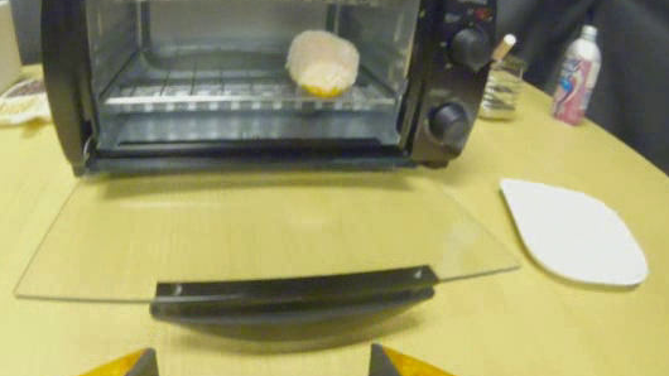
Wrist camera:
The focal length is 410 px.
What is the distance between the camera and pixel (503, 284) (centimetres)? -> 26.9
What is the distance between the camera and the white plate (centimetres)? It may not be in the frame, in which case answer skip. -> 32.2
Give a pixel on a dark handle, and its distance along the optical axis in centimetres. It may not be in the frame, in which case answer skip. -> (292, 292), 18.2cm
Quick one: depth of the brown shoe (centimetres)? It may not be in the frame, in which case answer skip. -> skip
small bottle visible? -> Yep
